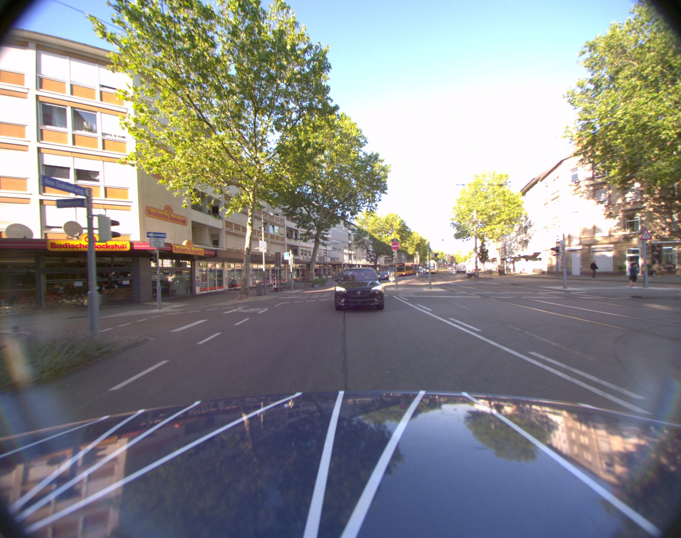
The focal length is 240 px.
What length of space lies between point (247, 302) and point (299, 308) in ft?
15.5

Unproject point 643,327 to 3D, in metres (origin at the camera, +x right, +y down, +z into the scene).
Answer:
(7.87, 1.47, 6.23)

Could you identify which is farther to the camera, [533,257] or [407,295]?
[533,257]

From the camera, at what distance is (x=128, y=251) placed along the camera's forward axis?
1269 cm

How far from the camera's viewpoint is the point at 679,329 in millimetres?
6009

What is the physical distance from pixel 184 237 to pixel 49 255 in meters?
7.26

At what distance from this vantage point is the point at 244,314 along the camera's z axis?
10003mm

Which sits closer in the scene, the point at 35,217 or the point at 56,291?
the point at 35,217

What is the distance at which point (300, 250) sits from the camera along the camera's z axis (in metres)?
42.0

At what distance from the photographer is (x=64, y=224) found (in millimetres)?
13273

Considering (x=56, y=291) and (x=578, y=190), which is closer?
(x=56, y=291)

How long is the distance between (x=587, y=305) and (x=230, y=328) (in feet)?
44.1

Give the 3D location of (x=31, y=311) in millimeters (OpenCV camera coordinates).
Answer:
(-16430, 2124, 12682)

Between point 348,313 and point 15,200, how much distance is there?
60.1ft

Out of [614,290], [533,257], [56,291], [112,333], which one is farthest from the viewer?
[533,257]

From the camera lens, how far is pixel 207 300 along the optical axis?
16.4m

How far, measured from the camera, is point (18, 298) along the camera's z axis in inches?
554

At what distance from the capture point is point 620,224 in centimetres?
2682

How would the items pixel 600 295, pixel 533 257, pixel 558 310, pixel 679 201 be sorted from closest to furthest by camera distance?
1. pixel 558 310
2. pixel 600 295
3. pixel 679 201
4. pixel 533 257

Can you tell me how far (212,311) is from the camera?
1146 centimetres

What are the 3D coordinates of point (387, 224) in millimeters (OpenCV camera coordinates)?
(11112, -11654, 58723)

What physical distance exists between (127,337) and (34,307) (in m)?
13.8

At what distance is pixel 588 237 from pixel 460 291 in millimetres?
25136
